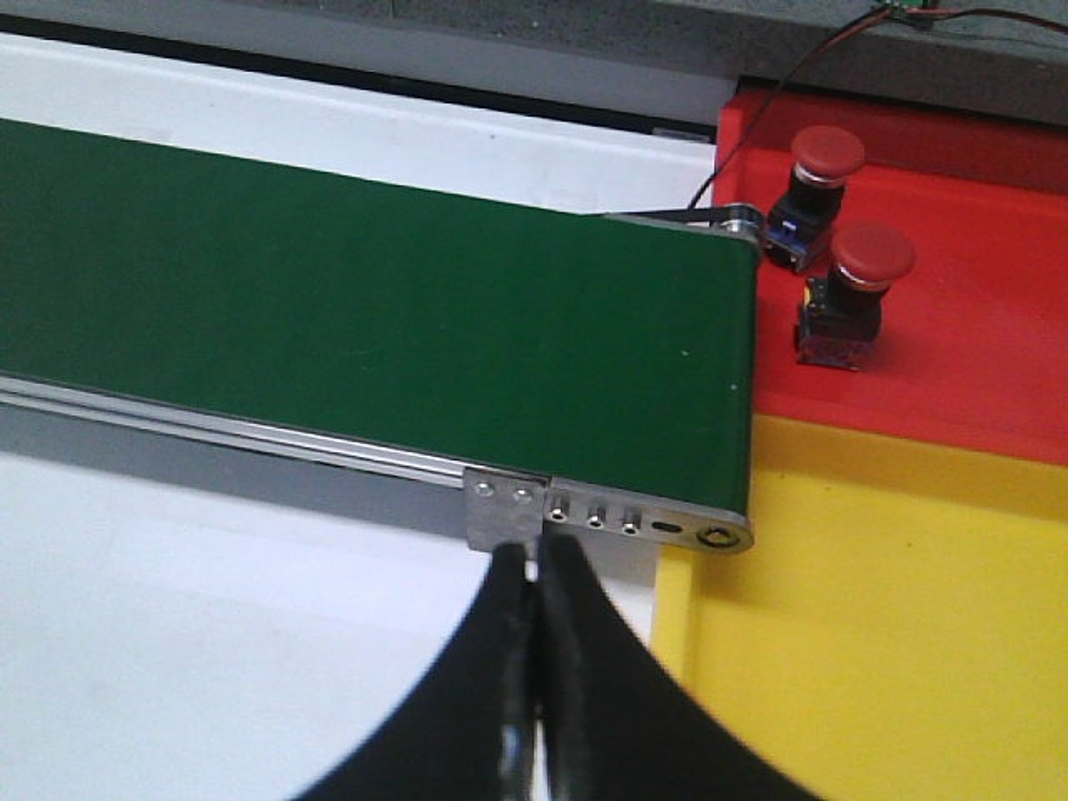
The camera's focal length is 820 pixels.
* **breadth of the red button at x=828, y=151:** 0.035 m
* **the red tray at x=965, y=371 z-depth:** 0.444 m
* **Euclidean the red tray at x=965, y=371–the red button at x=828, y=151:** 0.139 m
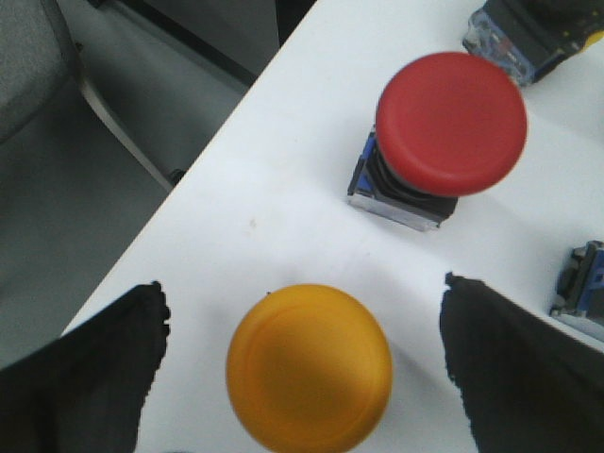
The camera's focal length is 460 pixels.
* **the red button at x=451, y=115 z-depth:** 0.117 m
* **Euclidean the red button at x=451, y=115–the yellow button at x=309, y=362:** 0.069 m
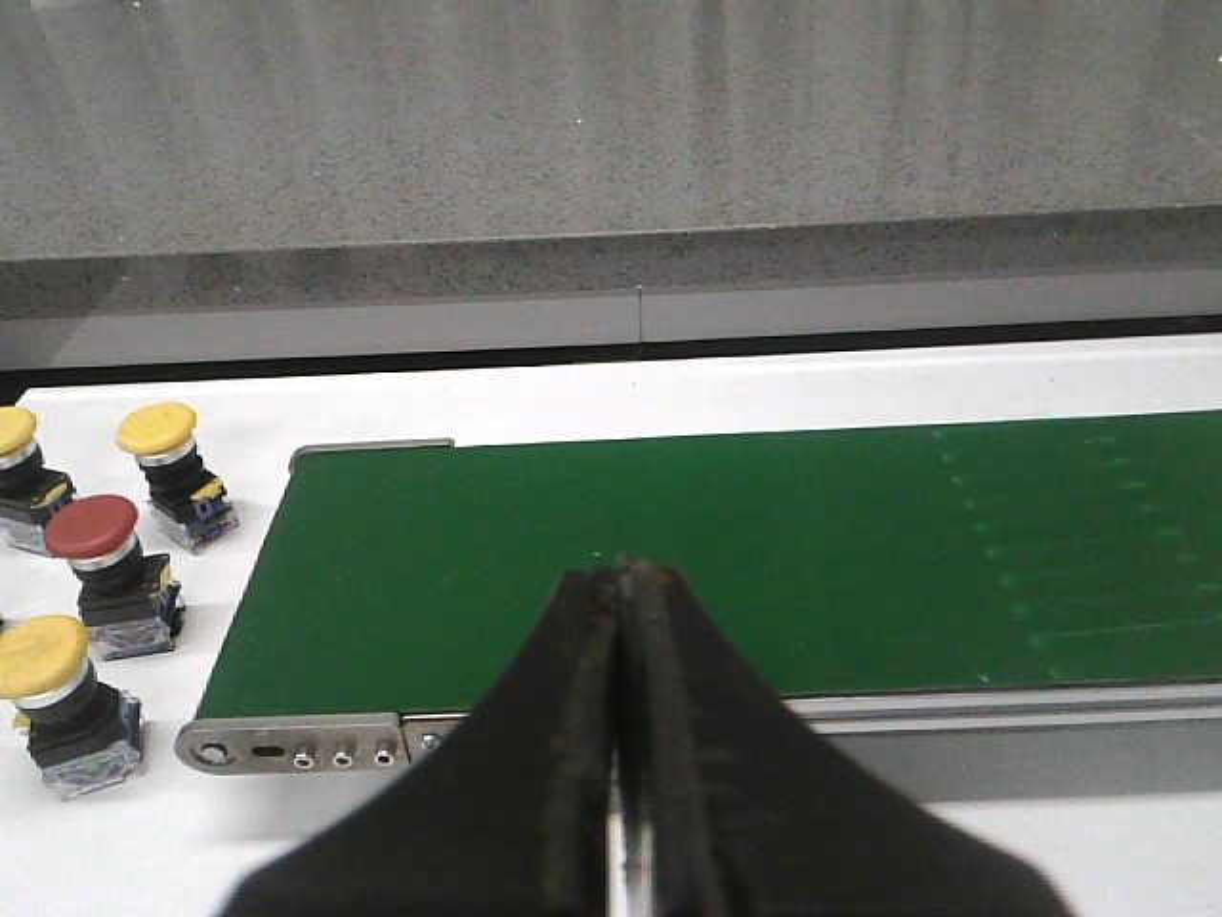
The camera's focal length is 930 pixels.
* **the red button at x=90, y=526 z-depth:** 0.412 m
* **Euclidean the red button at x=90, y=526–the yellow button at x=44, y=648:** 0.068 m
